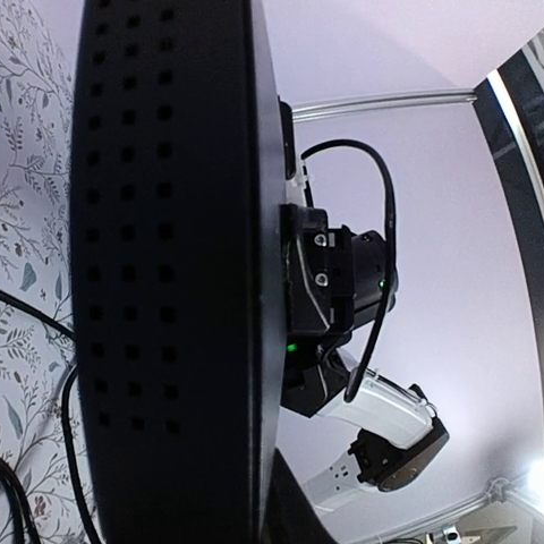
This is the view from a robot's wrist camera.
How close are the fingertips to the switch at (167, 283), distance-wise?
6.9 centimetres
